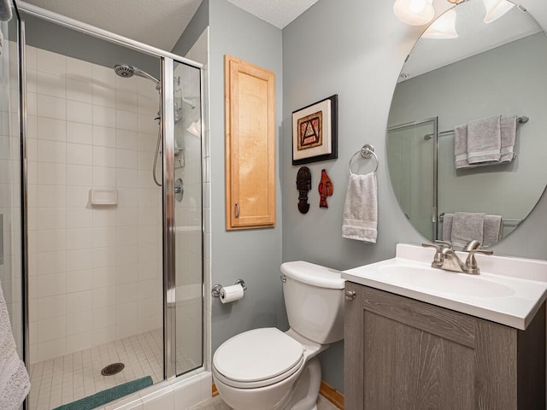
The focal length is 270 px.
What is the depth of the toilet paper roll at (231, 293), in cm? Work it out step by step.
Endpoints: (219, 296), (244, 291)
Physical span ≈ 15.2 cm
Span in pixels = √((244 − 219)² + (296 − 291)²) = 25 px
Depth = focal length × physical span / span in pixels = 270 × 15.2 / 25 = 164.2 cm
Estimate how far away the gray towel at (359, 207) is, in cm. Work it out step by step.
Endpoints: (361, 174), (359, 241)
Physical span ≈ 34.9 cm
Span in pixels = √((361 − 359)² + (241 − 174)²) = 67 px
Depth = focal length × physical span / span in pixels = 270 × 34.9 / 67 = 140.6 cm
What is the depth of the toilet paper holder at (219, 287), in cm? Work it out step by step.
Endpoints: (211, 292), (245, 284)
Physical span ≈ 21.4 cm
Span in pixels = √((245 − 211)² + (292 − 284)²) = 35 px
Depth = focal length × physical span / span in pixels = 270 × 21.4 / 35 = 165.1 cm
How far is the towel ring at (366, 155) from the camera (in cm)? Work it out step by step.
Endpoints: (348, 161), (378, 161)
Physical span ≈ 15.9 cm
Span in pixels = 378 − 348 = 30 px
Depth = focal length × physical span / span in pixels = 270 × 15.9 / 30 = 143.1 cm
